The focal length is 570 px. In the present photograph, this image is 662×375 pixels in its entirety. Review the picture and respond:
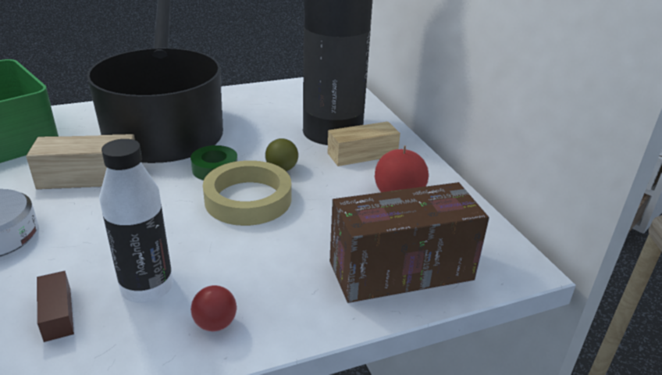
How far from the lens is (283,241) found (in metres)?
0.614

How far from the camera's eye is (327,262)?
0.587 metres

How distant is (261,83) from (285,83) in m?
0.041

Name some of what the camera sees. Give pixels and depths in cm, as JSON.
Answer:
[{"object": "box", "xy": [405, 240], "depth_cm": 51.5}, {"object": "block", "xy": [69, 161], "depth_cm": 66.4}, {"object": "ball", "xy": [282, 153], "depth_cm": 70.5}]

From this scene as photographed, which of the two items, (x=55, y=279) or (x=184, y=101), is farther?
(x=184, y=101)

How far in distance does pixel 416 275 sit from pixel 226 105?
0.475m

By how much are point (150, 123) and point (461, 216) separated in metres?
0.403

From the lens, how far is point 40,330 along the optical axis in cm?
48.0

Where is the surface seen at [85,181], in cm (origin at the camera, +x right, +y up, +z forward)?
(-29.4, 0.7, 68.1)

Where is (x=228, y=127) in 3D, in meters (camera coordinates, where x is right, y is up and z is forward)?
(-0.150, 0.087, 0.830)

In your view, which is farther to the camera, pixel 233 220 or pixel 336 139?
pixel 336 139

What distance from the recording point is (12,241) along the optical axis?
575mm

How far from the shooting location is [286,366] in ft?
1.567

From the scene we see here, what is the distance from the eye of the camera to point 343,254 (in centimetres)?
52.9

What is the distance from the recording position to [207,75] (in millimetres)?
823

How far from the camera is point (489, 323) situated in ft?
1.820

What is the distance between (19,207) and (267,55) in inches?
92.43

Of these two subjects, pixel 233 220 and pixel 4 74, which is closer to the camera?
pixel 233 220
